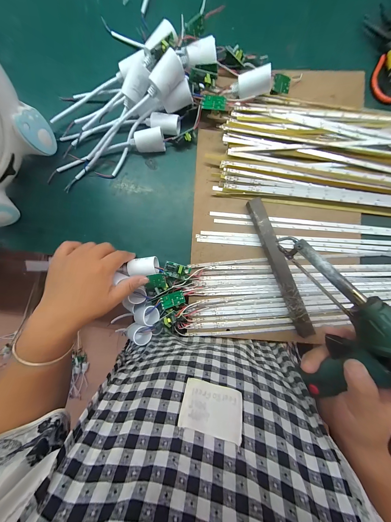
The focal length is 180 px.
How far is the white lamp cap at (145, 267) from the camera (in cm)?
27.9
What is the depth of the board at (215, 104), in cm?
26.8
